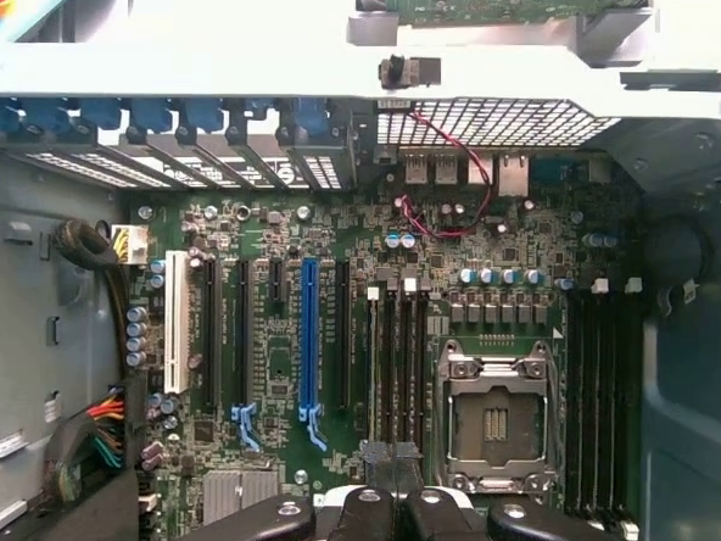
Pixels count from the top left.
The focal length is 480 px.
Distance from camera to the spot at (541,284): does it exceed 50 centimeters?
Nope
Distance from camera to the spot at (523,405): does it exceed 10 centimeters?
Yep
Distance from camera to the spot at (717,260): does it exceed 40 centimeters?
Nope
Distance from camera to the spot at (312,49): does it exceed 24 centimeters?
Nope
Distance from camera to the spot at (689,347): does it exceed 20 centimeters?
Yep
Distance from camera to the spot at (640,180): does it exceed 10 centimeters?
Yep
